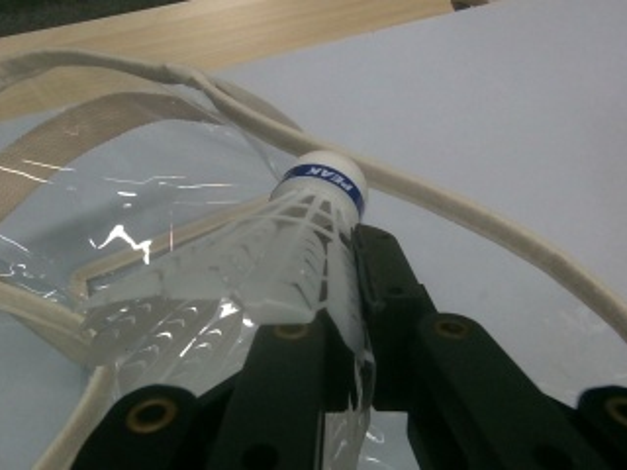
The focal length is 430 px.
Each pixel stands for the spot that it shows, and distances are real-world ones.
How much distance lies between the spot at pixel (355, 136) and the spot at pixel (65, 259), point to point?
around 24.9 cm

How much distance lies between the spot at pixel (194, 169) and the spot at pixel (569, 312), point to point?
around 32.7 cm

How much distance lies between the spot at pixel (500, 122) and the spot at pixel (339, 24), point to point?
around 18.9 cm

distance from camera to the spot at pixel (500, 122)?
around 40.8 cm

